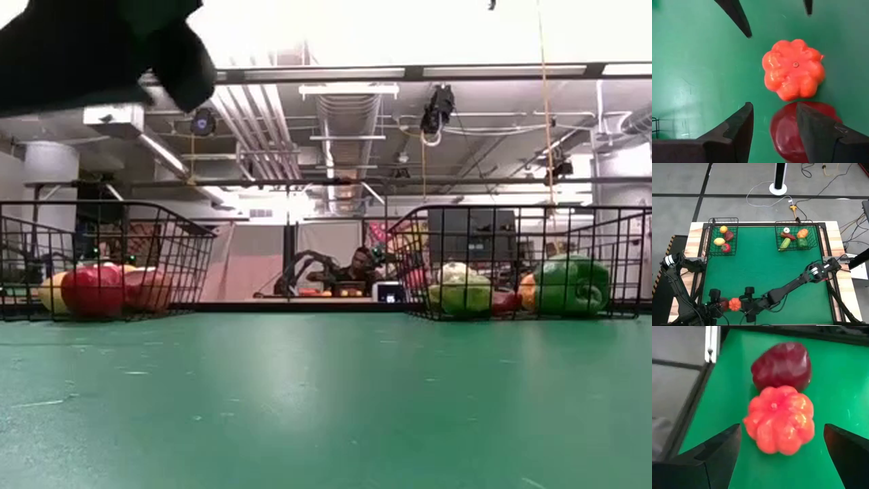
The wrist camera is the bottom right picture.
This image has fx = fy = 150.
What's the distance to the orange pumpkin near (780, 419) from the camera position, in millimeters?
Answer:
145
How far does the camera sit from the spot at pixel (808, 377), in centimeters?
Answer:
19.6
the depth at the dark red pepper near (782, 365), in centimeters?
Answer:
18.4
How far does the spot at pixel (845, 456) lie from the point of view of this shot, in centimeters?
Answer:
7.8
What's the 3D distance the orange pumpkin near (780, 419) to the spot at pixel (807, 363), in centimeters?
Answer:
9.3
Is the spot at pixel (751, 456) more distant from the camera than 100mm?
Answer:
yes
